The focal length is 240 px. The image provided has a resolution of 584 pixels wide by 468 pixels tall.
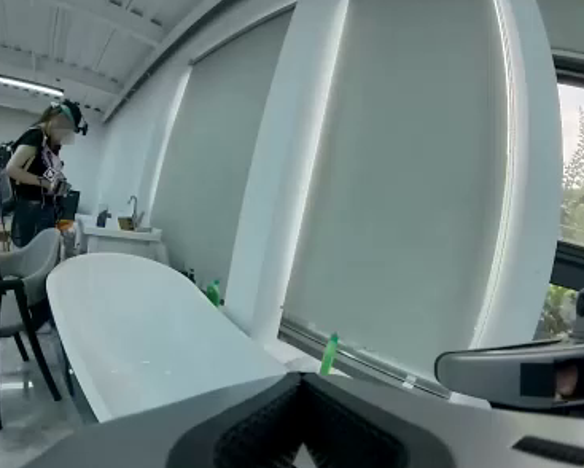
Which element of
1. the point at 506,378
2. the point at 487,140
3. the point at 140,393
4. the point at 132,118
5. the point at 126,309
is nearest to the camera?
the point at 506,378

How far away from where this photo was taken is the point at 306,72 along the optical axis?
978 millimetres

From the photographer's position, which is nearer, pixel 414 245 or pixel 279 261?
pixel 414 245

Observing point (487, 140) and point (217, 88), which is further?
point (217, 88)

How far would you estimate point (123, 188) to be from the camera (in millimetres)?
2382

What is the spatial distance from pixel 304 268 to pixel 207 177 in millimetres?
1015

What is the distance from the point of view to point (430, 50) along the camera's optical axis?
0.842 meters

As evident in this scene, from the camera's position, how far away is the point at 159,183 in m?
2.102

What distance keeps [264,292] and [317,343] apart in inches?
15.80

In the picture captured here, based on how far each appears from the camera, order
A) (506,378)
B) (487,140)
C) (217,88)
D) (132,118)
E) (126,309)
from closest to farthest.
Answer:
(506,378), (487,140), (126,309), (217,88), (132,118)

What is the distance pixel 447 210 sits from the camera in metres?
0.758

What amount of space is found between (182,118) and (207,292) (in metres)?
1.712

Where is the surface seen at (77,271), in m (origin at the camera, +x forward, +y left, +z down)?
(0.898, 1.003, 0.152)

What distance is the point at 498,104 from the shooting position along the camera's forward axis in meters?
0.677

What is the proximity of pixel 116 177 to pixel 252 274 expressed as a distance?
8.981 feet

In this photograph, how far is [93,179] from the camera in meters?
3.831

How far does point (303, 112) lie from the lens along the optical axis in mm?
999

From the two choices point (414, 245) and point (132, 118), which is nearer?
point (414, 245)

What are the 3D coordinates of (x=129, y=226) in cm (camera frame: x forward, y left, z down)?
(142.7, 107.1, -6.4)

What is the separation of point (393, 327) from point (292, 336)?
546 millimetres

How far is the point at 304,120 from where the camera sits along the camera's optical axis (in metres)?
1.016

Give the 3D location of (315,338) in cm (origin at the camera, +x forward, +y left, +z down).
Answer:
(114.6, -12.1, 53.0)

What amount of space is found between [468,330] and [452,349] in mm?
87
